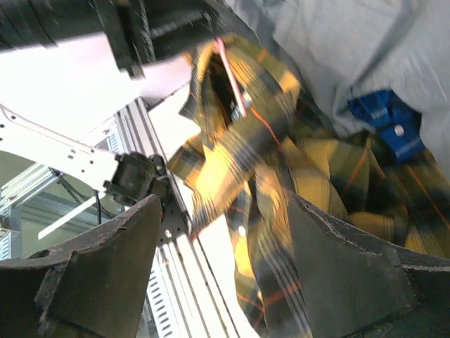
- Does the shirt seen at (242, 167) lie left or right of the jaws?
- Right
